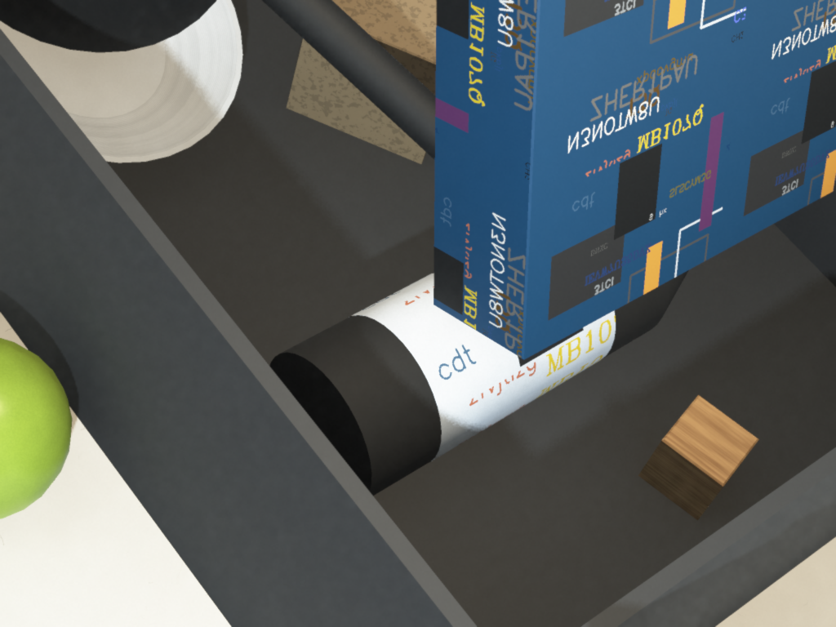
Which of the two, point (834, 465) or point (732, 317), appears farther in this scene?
point (732, 317)

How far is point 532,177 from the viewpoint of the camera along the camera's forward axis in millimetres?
670

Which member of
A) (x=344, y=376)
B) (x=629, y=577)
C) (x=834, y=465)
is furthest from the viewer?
(x=629, y=577)

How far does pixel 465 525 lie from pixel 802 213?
0.276 metres

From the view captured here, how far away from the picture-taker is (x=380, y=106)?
0.776 meters

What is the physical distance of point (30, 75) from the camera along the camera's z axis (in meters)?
0.670

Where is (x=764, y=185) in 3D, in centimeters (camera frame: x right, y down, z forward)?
(16.2, -6.0, 79.3)

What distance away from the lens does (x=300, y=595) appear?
26.21 inches

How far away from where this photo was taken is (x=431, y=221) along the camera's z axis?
892 millimetres

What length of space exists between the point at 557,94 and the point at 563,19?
31 mm

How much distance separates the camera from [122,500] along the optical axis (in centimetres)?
76.3

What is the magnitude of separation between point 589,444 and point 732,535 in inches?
8.52

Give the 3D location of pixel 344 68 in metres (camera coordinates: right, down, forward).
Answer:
(-0.033, -0.112, 0.775)

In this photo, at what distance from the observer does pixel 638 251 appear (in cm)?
74.4

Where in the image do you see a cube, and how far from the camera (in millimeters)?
[697,457], 799 millimeters

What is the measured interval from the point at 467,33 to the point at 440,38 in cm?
1.7

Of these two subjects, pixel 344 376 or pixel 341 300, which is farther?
pixel 341 300

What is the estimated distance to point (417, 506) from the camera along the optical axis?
79.2cm
